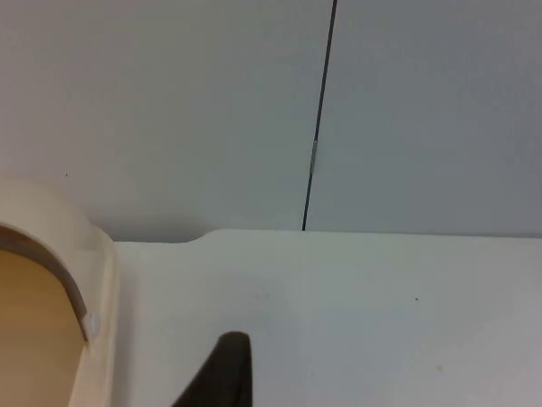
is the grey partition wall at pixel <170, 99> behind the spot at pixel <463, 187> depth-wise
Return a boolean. false
